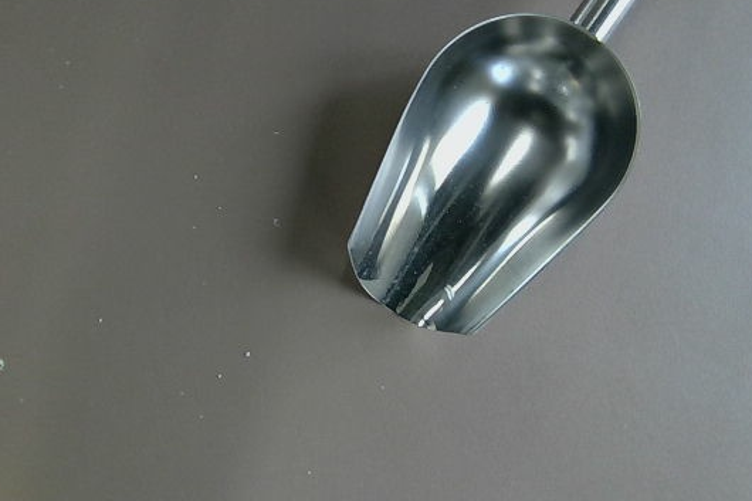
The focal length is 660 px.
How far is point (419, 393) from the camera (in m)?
0.31
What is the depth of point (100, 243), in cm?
31.1
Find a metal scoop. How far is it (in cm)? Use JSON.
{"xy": [510, 152], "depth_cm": 30.3}
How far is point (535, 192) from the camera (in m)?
0.30
